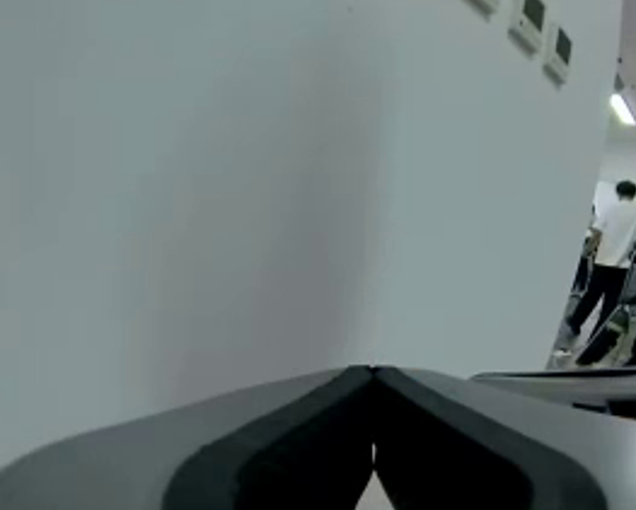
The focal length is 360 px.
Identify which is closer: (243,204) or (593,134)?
(243,204)

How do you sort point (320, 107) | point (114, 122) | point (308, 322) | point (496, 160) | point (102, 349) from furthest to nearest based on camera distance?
point (496, 160), point (308, 322), point (320, 107), point (102, 349), point (114, 122)

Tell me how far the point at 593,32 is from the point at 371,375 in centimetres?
89.4

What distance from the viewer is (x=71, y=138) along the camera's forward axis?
0.214 metres

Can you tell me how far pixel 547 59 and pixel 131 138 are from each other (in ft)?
2.013

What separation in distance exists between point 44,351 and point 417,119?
0.396 m

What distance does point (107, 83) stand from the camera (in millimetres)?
213

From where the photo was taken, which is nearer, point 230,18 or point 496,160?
point 230,18

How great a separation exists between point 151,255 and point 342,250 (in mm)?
176

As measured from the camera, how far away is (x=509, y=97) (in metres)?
0.444

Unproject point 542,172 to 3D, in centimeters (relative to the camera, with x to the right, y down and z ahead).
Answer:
(39.5, -13.6, 55.6)

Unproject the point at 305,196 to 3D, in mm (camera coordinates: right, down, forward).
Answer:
(-11, -51, 322)

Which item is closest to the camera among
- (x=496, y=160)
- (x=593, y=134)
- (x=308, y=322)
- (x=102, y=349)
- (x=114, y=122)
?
(x=114, y=122)

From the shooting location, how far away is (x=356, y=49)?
0.982 feet

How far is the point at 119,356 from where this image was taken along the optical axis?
0.909ft

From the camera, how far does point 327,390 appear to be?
0.099 m

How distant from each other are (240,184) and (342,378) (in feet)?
0.705

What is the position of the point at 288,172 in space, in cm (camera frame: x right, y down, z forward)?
(-2.6, -6.9, 30.6)

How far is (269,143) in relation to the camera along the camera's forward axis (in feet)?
0.945

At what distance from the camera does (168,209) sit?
0.864ft

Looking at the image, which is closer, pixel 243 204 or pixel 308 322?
pixel 243 204

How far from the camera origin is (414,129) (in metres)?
0.367

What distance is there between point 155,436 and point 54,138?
0.721 feet
